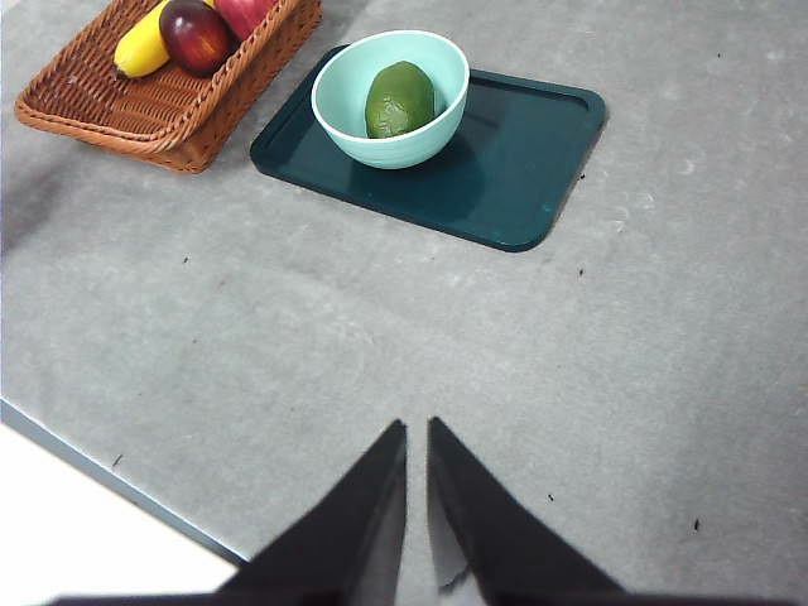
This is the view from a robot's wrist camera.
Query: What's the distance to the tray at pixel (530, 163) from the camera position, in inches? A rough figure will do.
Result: 17 inches
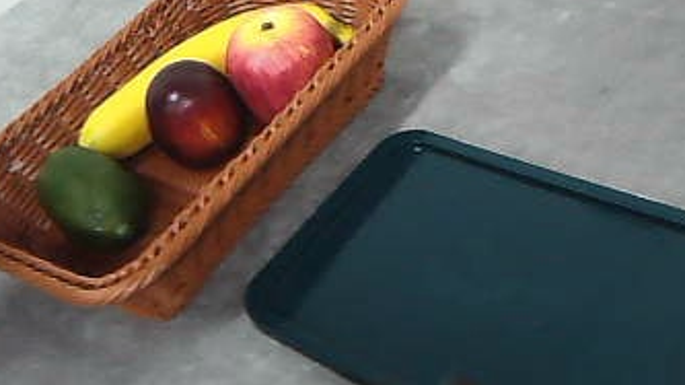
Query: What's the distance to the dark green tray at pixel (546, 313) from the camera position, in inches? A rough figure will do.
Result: 18 inches
